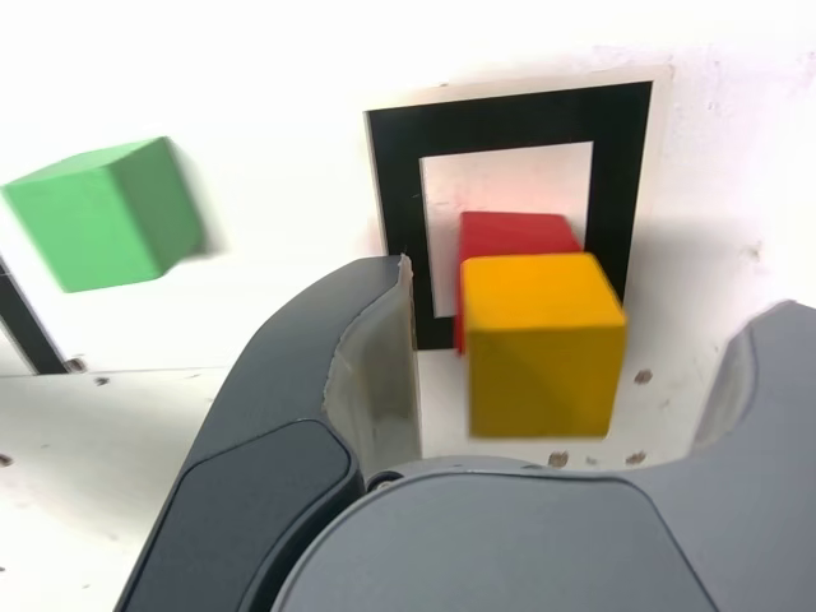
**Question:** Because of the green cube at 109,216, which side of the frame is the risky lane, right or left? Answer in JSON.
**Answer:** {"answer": "left"}

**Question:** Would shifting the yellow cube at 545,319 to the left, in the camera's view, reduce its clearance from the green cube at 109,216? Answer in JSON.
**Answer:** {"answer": "yes"}

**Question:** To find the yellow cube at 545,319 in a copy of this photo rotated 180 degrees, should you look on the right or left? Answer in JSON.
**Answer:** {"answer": "left"}

